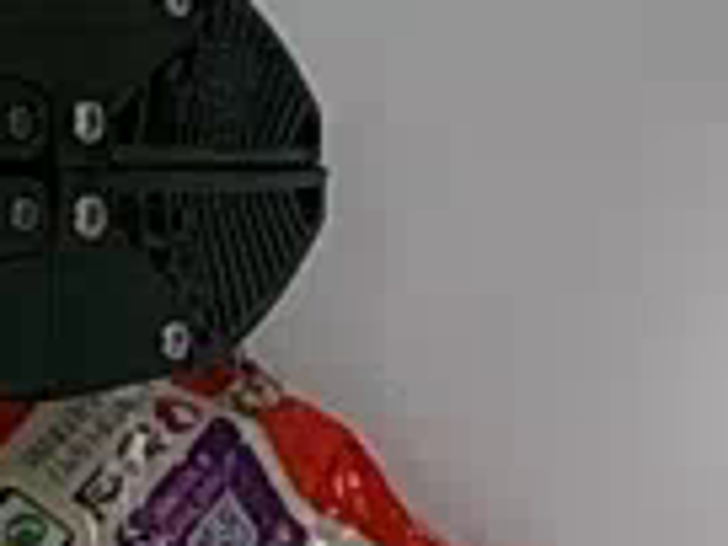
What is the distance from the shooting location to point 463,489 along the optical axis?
258mm

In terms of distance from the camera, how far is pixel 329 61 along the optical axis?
0.268 m

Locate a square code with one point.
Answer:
(227, 532)

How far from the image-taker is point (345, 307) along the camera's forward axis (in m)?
0.257

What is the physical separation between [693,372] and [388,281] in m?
0.083

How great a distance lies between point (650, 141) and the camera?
0.298 meters

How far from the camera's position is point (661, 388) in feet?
0.925

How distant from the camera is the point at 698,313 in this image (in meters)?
0.291

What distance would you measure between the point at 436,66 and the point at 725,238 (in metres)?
0.091

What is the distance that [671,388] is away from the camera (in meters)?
0.283

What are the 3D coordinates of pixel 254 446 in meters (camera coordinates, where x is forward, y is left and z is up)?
(0.226, 0.018, -0.031)

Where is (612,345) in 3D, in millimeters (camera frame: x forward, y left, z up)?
(280, -60, -18)

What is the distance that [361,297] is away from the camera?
0.259 metres
